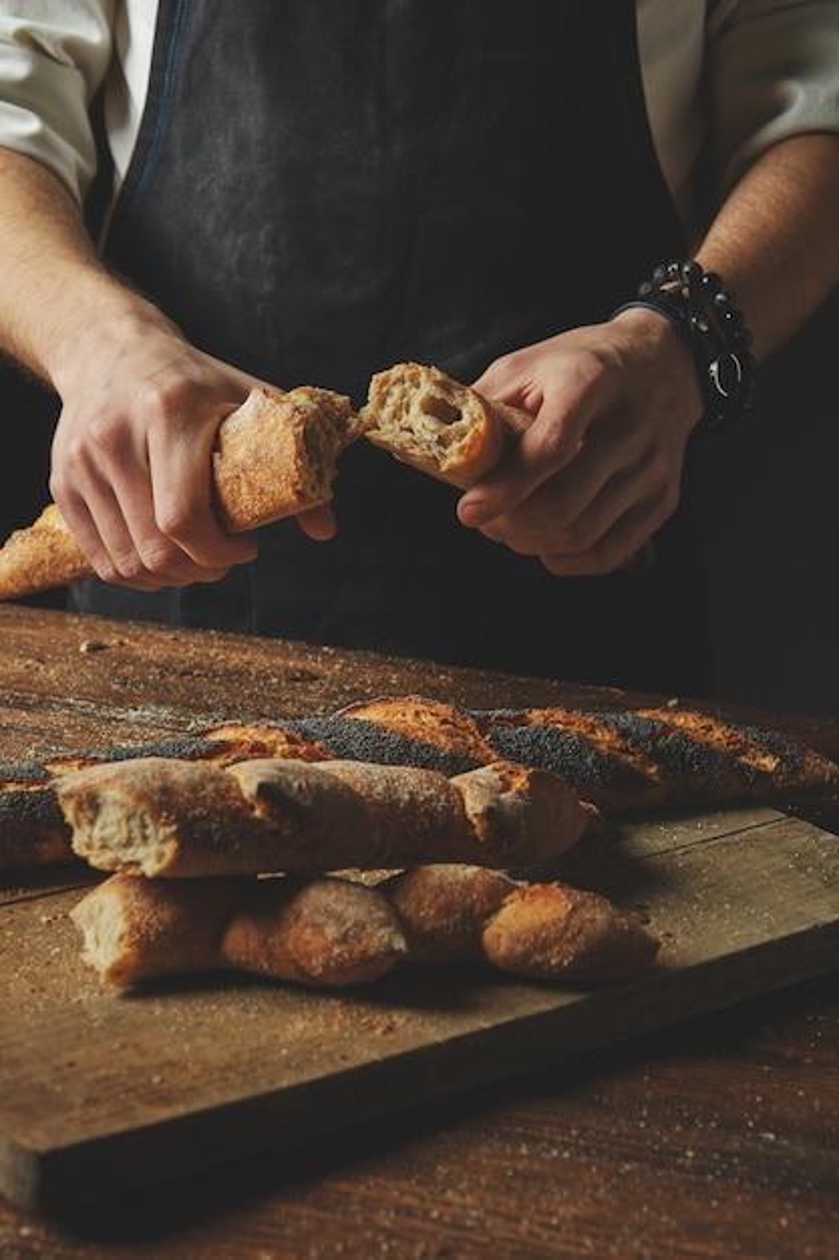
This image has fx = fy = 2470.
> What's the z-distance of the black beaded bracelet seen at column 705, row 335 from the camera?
About 133.3 cm from the camera.
